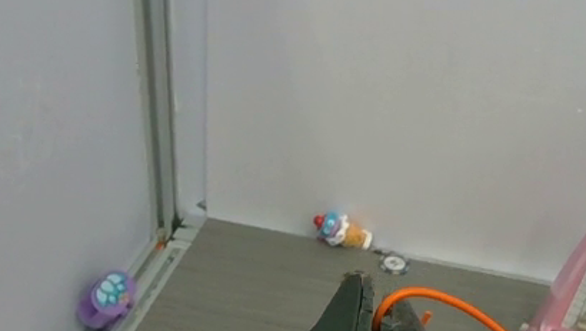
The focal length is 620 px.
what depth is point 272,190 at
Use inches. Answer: Around 32.3 in.
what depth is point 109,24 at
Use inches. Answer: Around 25.9 in.
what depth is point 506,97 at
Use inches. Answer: Around 27.1 in.
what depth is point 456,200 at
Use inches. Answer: Around 30.0 in.
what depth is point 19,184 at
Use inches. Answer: Around 21.9 in.
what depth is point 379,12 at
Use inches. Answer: Around 26.9 in.
